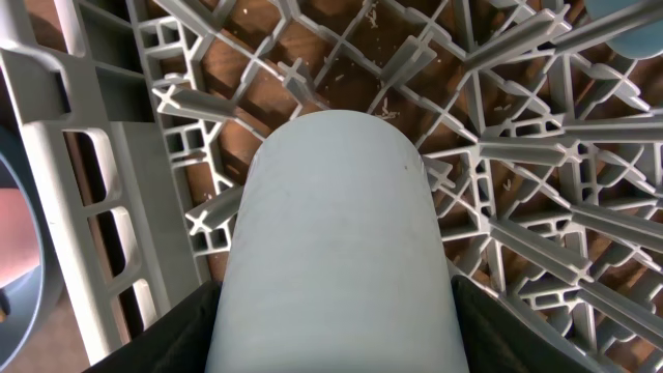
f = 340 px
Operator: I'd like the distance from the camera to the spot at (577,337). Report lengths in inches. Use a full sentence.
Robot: In camera coordinates, the spot at (577,337) has a depth of 9.0 in.
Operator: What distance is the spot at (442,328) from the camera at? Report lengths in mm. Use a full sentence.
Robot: From where the picture was taken, the spot at (442,328) is about 73 mm away.
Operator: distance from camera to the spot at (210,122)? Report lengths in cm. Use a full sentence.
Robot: The spot at (210,122) is at a depth of 21.7 cm.
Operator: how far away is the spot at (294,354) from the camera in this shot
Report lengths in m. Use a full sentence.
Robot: Looking through the camera, the spot at (294,354) is about 0.061 m away.
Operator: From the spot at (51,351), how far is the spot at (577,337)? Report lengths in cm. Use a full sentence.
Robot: The spot at (51,351) and the spot at (577,337) sit about 38.3 cm from each other.
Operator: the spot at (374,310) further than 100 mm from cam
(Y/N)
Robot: N
